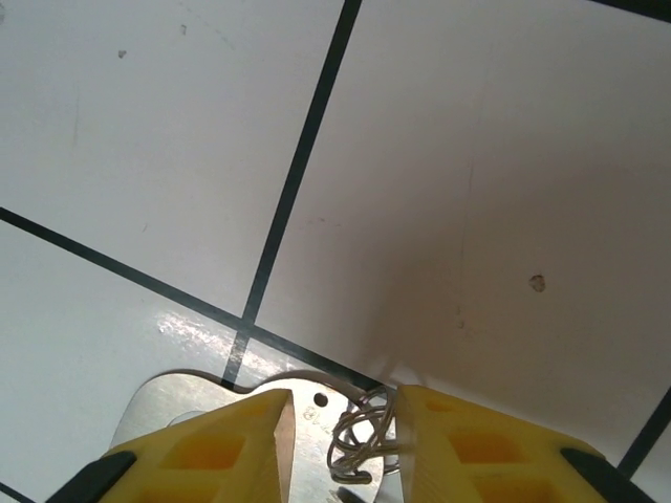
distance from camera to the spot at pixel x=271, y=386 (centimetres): 11.5
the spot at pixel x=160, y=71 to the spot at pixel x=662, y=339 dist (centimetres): 13.5
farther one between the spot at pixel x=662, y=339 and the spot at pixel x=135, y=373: spot at pixel x=135, y=373
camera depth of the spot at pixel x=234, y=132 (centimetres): 10.5
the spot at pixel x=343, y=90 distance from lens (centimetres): 9.6
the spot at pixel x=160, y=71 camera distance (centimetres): 10.6
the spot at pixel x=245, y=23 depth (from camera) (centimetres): 9.9
